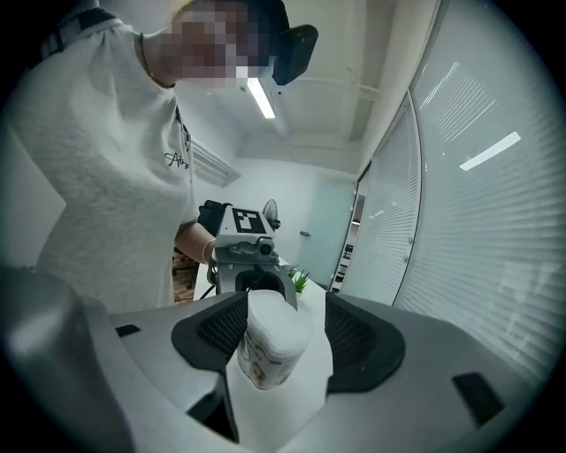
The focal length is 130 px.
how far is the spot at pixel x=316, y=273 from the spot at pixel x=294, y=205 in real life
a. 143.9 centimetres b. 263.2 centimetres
a. 143.9 centimetres
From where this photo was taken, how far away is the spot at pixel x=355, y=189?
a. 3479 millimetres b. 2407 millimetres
b. 2407 millimetres
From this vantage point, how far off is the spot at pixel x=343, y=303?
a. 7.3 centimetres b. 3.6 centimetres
a. 7.3 centimetres
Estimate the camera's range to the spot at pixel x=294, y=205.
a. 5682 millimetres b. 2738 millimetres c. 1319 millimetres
b. 2738 millimetres
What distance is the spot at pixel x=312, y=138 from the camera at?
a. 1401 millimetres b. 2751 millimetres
b. 2751 millimetres
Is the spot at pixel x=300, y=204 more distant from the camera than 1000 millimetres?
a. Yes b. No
a. Yes
